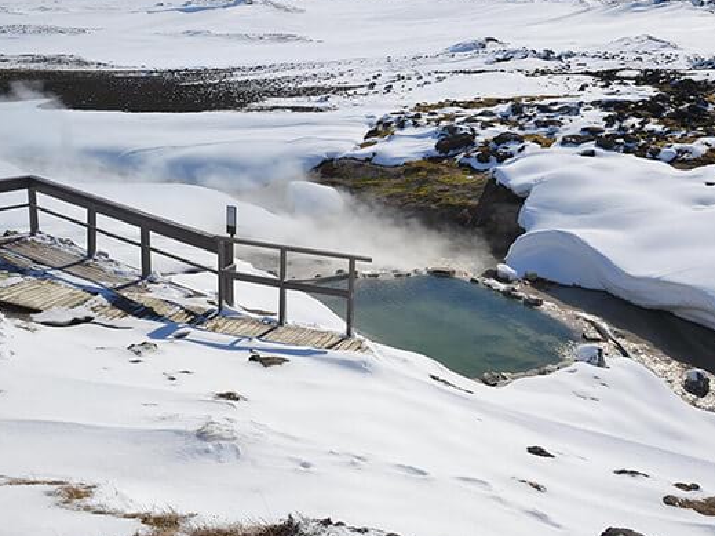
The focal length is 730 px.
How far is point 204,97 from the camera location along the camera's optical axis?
135ft

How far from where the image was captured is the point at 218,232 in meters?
17.7

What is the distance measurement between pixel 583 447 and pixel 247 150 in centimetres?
1925

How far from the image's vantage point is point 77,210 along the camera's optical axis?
17159 mm

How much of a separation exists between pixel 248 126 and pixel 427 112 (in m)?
7.69

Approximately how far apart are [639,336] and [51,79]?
4565 cm

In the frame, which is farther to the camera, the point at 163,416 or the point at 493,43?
the point at 493,43

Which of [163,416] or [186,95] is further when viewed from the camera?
[186,95]

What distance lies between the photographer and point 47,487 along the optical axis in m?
4.81

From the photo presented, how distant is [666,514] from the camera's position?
6.72 meters

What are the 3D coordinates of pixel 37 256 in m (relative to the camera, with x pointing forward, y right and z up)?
(10.47, -4.60, 0.16)

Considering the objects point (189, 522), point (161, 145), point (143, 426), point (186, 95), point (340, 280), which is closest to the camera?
point (189, 522)

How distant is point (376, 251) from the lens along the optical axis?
17521 mm

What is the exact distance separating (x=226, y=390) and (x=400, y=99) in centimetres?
3206

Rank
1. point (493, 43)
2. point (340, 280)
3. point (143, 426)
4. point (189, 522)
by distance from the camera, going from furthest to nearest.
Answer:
point (493, 43), point (340, 280), point (143, 426), point (189, 522)

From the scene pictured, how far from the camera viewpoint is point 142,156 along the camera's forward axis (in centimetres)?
2564

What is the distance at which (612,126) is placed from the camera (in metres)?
25.4

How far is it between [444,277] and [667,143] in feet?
37.0

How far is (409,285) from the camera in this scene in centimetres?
1508

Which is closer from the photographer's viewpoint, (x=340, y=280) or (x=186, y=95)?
(x=340, y=280)

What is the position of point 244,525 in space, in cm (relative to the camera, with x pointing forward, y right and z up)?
(466, -72, -163)

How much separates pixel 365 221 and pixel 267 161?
20.1ft

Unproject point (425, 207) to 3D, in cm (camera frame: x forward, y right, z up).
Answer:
(2079, 192, 172)
